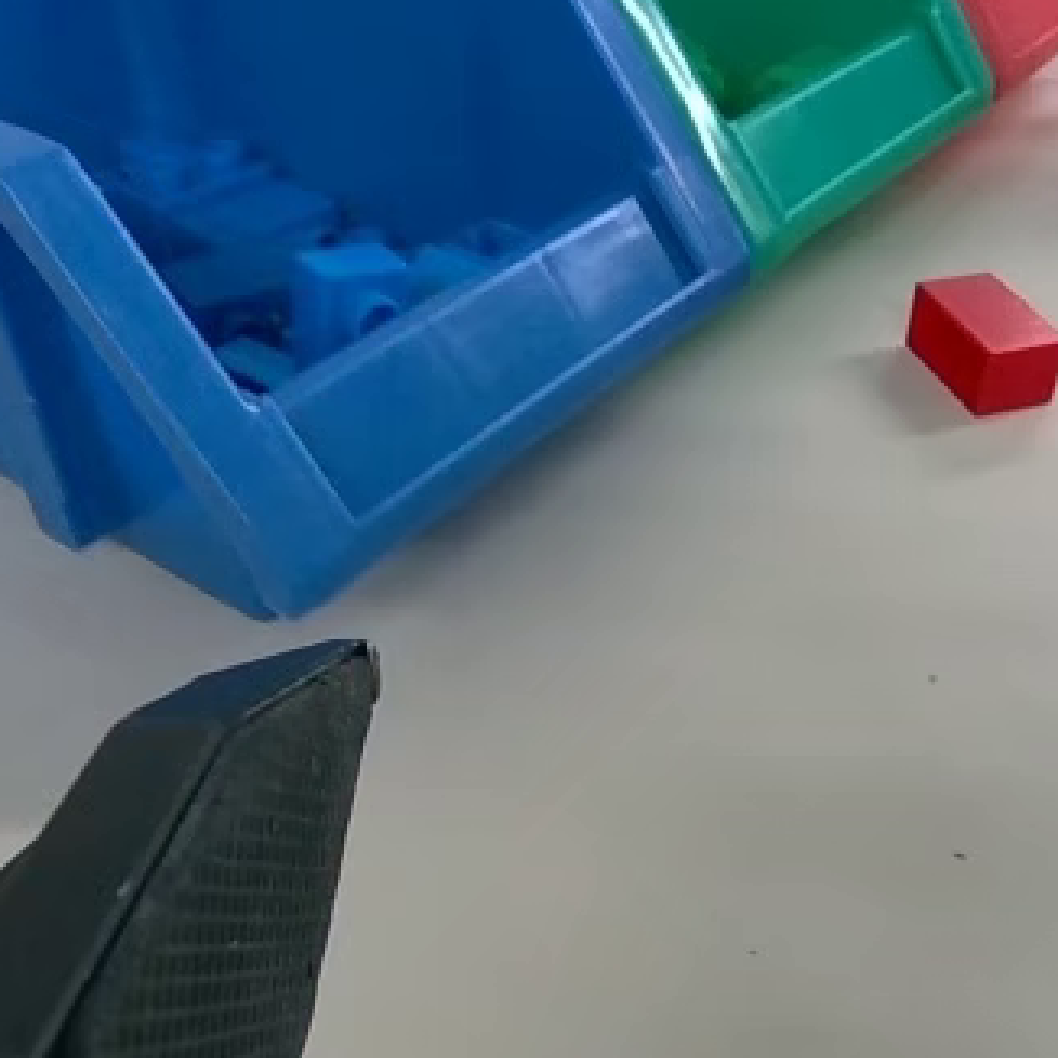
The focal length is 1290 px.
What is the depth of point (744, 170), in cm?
24.0
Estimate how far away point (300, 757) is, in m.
0.085
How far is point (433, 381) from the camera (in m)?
0.187
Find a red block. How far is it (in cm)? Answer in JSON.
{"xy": [971, 332], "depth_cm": 25.4}
